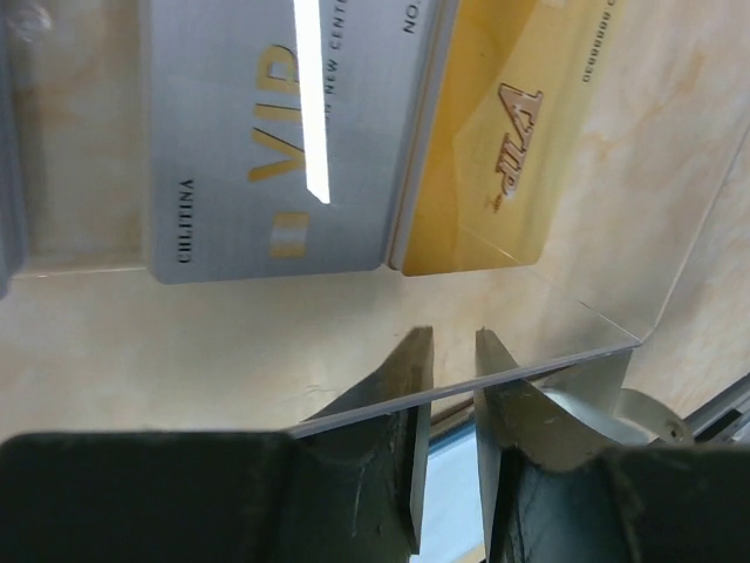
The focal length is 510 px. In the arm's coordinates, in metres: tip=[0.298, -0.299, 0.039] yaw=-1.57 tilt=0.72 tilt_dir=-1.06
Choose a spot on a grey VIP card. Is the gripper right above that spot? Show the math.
Grey VIP card: at (241, 225)
Going straight down, the gripper lands at: (402, 308)
Gap right in the picture ≈ -0.046 m
Gap up in the picture ≈ 0.047 m
Picture right, in the arm's axes = (cos(yaw), sin(yaw)) = (cos(-1.57), sin(-1.57)) = (0.001, -1.000)
Picture up, in the arm's axes = (-sin(yaw), cos(yaw)) = (1.000, 0.001)
Move = gap right × picture right + gap up × picture up = -0.046 × (0.001, -1.000) + 0.047 × (1.000, 0.001) = (0.047, 0.046) m
Target = tip + move = (0.298, -0.299) + (0.047, 0.046) = (0.345, -0.253) m
Distance to move = √(0.047² + 0.046²) = 0.066 m
Lined up (within 0.02 m)? 0.066 ≥ 0.02, so no
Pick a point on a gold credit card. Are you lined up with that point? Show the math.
Gold credit card: at (529, 46)
Going straight down, the gripper lands at: (402, 308)
Gap right in the picture ≈ 0.040 m
Gap up in the picture ≈ 0.078 m
Picture right, in the arm's axes = (cos(yaw), sin(yaw)) = (cos(-1.57), sin(-1.57)) = (0.001, -1.000)
Picture up, in the arm's axes = (-sin(yaw), cos(yaw)) = (1.000, 0.001)
Move = gap right × picture right + gap up × picture up = 0.040 × (0.001, -1.000) + 0.078 × (1.000, 0.001) = (0.078, -0.040) m
Target = tip + move = (0.298, -0.299) + (0.078, -0.040) = (0.376, -0.339) m
Distance to move = √(0.078² + (-0.040)²) = 0.088 m
Lined up (within 0.02 m)? 0.088 ≥ 0.02, so no
